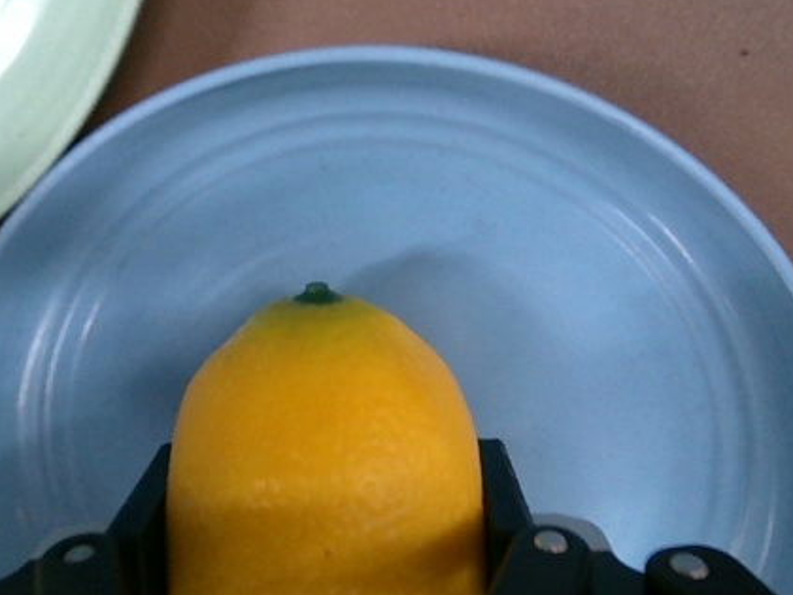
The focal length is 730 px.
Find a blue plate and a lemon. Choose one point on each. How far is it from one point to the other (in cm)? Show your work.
Blue plate: pixel (629, 331), depth ~ 15.4 cm
Lemon: pixel (323, 505), depth ~ 11.2 cm
Offset across the image ~ 6.4 cm
Depth offset = 15.4 - 11.2 = 4.2 cm
Total distance = sqrt(offset across the image**2 + depth offset**2) = sqrt(6.4**2 + 4.2**2) = 7.7 cm
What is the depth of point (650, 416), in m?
0.157
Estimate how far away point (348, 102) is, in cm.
14.6
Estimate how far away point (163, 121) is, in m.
0.139
